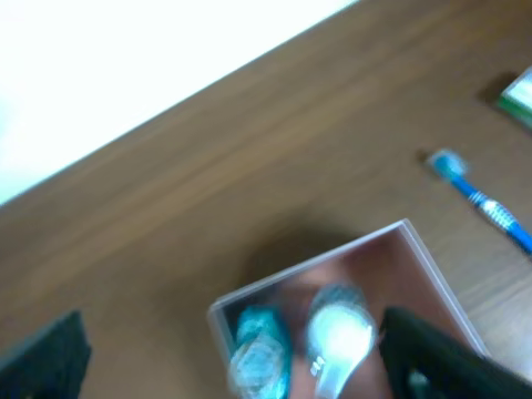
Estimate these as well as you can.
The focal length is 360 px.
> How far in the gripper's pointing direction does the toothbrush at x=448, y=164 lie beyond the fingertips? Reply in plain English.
Roughly 313 millimeters ahead of the tips.
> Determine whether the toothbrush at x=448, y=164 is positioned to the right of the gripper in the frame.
Yes.
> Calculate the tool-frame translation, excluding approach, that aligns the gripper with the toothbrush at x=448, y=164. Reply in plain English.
The gripper should go 238 millimeters right and 71 millimeters down.
